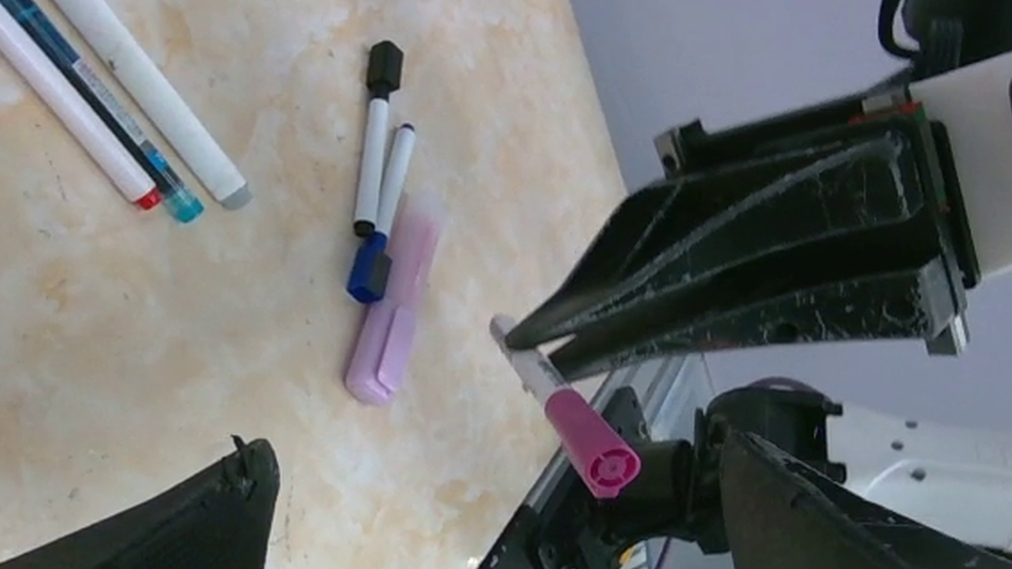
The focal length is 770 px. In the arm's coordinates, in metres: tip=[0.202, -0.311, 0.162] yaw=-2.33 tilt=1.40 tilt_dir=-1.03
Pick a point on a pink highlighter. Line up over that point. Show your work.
Pink highlighter: at (604, 459)
Going straight down, the gripper lands at: (68, 519)
Gap right in the image ~ 0.031 m
Gap up in the image ~ 0.005 m
Image right, in the arm's axes = (cos(yaw), sin(yaw)) = (cos(-2.33), sin(-2.33)) = (-0.688, -0.725)
Image up, in the arm's axes = (-sin(yaw), cos(yaw)) = (0.725, -0.688)
Move = gap right * image right + gap up * image up = 0.031 * (-0.688, -0.725) + 0.005 * (0.725, -0.688) = (-0.018, -0.026) m
Target = tip + move = (0.202, -0.311) + (-0.018, -0.026) = (0.184, -0.337) m
Length of the move = sqrt((-0.018)**2 + (-0.026)**2) = 0.032 m
Lined up before the move (within 0.02 m)? 0.032 >= 0.02, so no
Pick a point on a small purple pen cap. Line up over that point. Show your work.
Small purple pen cap: at (377, 362)
Going straight down, the gripper lands at: (68, 519)
Gap right in the image ~ 0.110 m
Gap up in the image ~ 0.081 m
Image right, in the arm's axes = (cos(yaw), sin(yaw)) = (cos(-2.33), sin(-2.33)) = (-0.688, -0.725)
Image up, in the arm's axes = (-sin(yaw), cos(yaw)) = (0.725, -0.688)
Move = gap right * image right + gap up * image up = 0.110 * (-0.688, -0.725) + 0.081 * (0.725, -0.688) = (-0.017, -0.135) m
Target = tip + move = (0.202, -0.311) + (-0.017, -0.135) = (0.185, -0.446) m
Length of the move = sqrt((-0.017)**2 + (-0.135)**2) = 0.136 m
Lined up before the move (within 0.02 m)? 0.136 >= 0.02, so no
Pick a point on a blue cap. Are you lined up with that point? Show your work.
Blue cap: at (372, 263)
Going straight down, the gripper lands at: (68, 519)
Gap right in the image ~ 0.104 m
Gap up in the image ~ 0.127 m
Image right, in the arm's axes = (cos(yaw), sin(yaw)) = (cos(-2.33), sin(-2.33)) = (-0.688, -0.725)
Image up, in the arm's axes = (-sin(yaw), cos(yaw)) = (0.725, -0.688)
Move = gap right * image right + gap up * image up = 0.104 * (-0.688, -0.725) + 0.127 * (0.725, -0.688) = (0.021, -0.163) m
Target = tip + move = (0.202, -0.311) + (0.021, -0.163) = (0.223, -0.474) m
Length of the move = sqrt(0.021**2 + (-0.163)**2) = 0.164 m
Lined up (within 0.02 m)? 0.164 >= 0.02, so no
